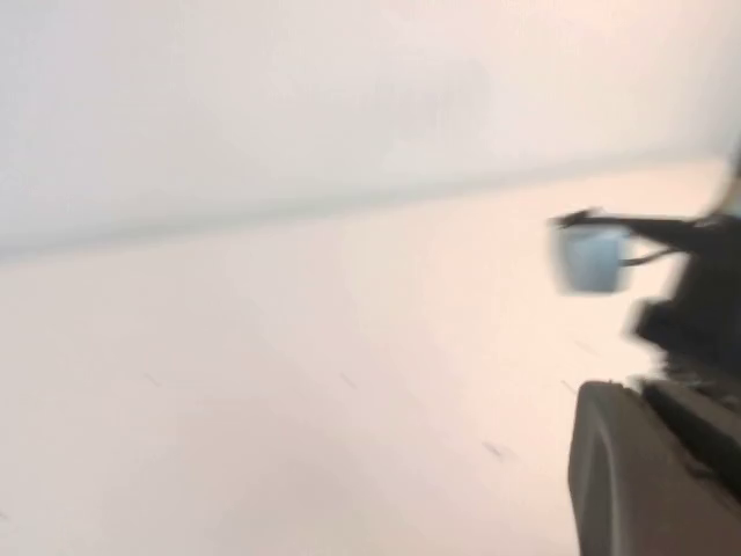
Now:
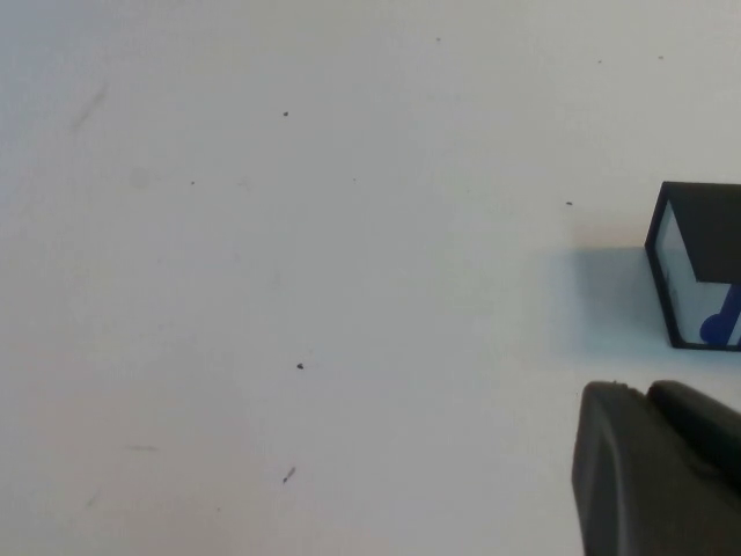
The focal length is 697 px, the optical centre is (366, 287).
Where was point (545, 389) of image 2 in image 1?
out of view
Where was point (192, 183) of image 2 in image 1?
out of view
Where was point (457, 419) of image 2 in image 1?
out of view
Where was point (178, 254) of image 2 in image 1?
out of view
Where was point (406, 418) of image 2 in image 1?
out of view
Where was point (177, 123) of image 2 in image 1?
out of view
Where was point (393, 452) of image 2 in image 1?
out of view
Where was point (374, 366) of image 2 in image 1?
out of view
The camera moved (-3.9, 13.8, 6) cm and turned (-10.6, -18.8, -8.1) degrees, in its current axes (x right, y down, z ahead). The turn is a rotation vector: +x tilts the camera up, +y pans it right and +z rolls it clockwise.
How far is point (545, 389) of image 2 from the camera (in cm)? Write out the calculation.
Match in image 1: out of view, so can't triangulate
Depth ≈ 31.2 cm
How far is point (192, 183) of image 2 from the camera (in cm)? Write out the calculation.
Match in image 1: out of view, so can't triangulate
Depth ≈ 45.3 cm
